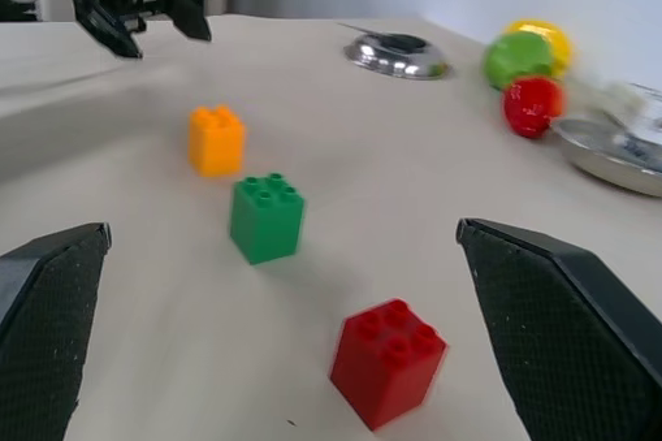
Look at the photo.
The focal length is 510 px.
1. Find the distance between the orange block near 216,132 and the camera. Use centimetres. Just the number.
35.6
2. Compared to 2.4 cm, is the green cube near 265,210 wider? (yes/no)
yes
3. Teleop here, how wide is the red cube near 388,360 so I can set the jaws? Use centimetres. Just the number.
4.7
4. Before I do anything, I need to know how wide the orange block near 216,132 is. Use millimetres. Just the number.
40
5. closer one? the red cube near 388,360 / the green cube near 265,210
red cube
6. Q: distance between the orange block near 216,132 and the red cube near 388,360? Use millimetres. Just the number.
208
